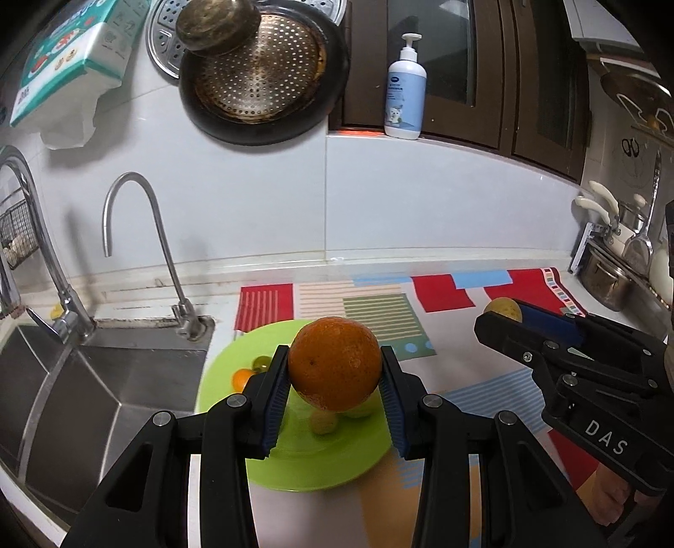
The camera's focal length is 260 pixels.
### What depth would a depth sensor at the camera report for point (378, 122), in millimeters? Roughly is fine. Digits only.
371

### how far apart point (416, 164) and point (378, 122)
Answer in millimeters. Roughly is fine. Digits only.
103

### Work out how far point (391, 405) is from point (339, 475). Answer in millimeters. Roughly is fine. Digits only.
158

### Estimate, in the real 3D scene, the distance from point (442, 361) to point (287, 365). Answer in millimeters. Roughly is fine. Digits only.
272

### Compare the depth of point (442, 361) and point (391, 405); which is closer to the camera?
point (391, 405)

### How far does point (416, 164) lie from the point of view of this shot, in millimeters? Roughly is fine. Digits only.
357

